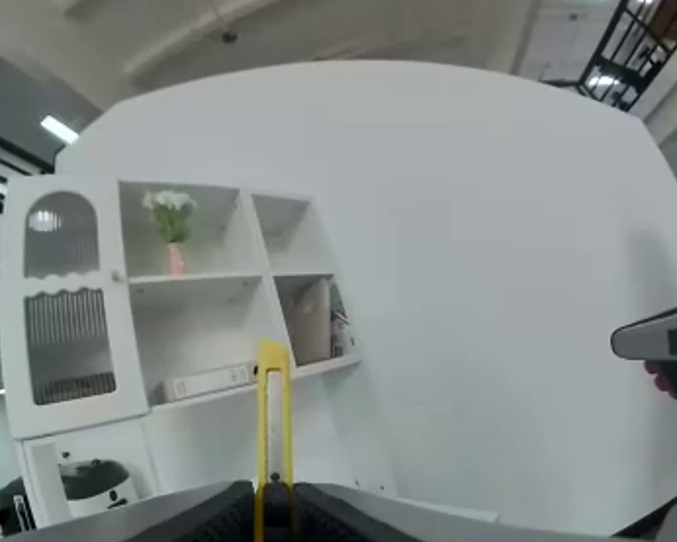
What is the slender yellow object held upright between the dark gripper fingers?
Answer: It is a utility knife.
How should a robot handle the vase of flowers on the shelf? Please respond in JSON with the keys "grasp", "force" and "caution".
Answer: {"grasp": "Hold the body of the vase from the side, below the blooms", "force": "gentle but secure", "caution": "Keep the vase upright and avoid crushing the flowers or striking the shelf above"}
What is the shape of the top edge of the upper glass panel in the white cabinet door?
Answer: A rounded arch
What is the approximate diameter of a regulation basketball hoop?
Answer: About 46 centimetres (18 inches)
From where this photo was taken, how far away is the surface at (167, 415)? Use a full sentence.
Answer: The depth at the surface at (167, 415) is 119.8 centimetres.
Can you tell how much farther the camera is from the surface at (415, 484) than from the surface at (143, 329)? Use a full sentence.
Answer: Along the depth axis, the surface at (415, 484) lies beyond the surface at (143, 329) by 26.3 centimetres.
